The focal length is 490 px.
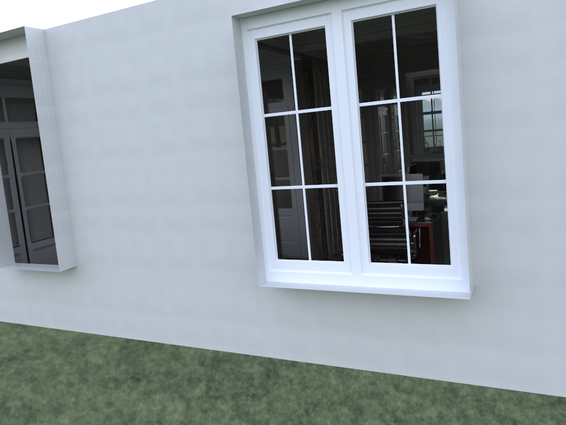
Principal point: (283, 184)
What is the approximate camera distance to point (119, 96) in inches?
172

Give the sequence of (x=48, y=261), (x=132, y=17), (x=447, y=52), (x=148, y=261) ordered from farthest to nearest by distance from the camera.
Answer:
(x=48, y=261), (x=148, y=261), (x=132, y=17), (x=447, y=52)

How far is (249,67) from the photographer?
362 cm

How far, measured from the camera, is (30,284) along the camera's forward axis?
5262 millimetres

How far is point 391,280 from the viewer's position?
11.0 feet

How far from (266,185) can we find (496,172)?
1.60m

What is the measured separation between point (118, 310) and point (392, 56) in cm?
623

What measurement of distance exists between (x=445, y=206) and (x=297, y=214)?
2032 millimetres

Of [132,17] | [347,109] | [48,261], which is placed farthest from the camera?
[48,261]

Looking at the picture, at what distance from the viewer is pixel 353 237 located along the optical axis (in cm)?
344

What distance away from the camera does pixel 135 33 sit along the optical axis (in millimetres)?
4202

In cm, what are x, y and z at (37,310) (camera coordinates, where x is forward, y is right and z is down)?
(527, -264, 134)

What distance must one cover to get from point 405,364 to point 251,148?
1940 mm

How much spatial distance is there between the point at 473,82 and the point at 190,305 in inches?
115

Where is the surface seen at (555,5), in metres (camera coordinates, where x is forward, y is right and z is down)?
(2.85, 1.59, -1.04)

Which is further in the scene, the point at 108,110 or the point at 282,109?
the point at 282,109

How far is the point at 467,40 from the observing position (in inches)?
121

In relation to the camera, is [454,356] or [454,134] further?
[454,356]

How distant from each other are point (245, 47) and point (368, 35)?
2.43 m

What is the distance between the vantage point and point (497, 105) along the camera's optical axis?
3.05 m

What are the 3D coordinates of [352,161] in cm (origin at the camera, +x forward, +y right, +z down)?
(337, 48, -16)

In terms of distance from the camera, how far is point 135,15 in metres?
4.17

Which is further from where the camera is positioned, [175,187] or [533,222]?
[175,187]
